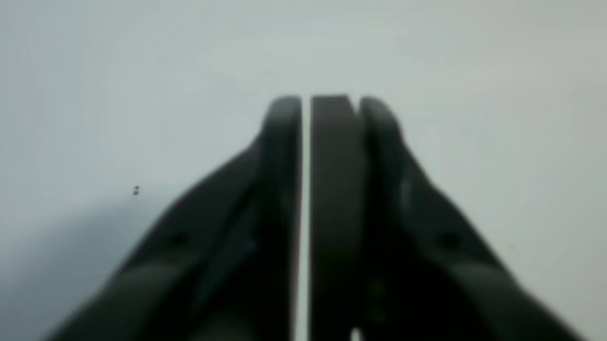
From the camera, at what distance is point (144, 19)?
0.682 feet

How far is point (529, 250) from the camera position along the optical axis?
0.186m

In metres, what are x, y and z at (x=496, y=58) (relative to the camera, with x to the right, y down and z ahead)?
(0.056, -0.032, 0.183)

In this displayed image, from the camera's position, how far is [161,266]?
8.0 centimetres

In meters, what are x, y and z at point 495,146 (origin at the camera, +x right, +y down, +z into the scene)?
(0.056, -0.007, 0.186)

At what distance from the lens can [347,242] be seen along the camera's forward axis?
0.303ft

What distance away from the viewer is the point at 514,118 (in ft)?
0.602

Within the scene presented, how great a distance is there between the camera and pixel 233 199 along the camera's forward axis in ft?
0.299

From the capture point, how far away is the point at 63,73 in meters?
0.217

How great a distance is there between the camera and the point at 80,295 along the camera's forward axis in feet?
0.731

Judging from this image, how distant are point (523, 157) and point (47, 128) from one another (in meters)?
0.155

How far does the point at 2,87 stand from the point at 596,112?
191 mm

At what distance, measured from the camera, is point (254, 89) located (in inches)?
7.93

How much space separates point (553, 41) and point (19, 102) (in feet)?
0.567

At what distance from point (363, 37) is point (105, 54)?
8.5 centimetres

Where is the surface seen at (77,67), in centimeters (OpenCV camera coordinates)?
(-7.5, -3.4, 21.5)

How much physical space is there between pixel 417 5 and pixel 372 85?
0.027m

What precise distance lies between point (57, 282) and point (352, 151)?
0.536 ft
